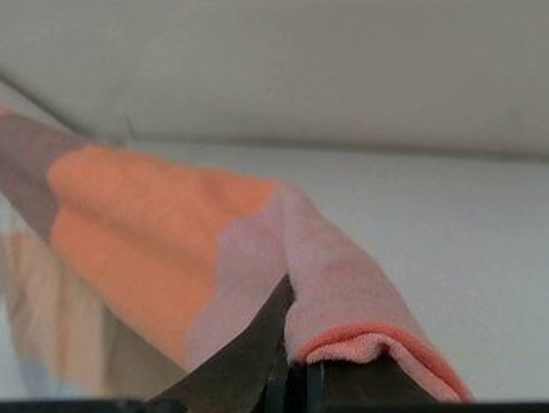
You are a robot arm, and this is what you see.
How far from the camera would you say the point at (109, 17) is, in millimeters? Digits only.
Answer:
580
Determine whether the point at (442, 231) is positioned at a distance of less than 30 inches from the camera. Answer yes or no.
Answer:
Yes.
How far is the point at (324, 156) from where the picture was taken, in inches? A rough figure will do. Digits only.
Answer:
25
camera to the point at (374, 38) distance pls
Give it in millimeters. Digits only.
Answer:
457
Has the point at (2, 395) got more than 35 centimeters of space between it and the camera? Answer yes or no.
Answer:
Yes.
